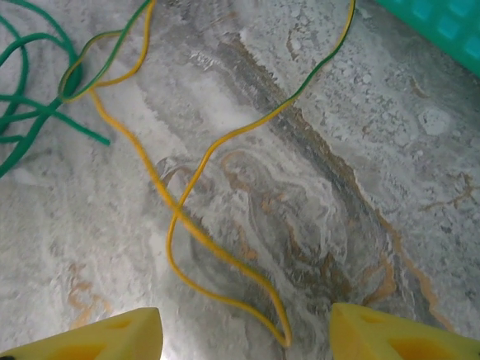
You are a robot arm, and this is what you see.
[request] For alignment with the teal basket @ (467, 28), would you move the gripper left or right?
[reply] right
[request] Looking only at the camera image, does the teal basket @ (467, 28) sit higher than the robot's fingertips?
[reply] yes
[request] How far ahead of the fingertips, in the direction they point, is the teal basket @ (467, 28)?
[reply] approx. 1.5 in
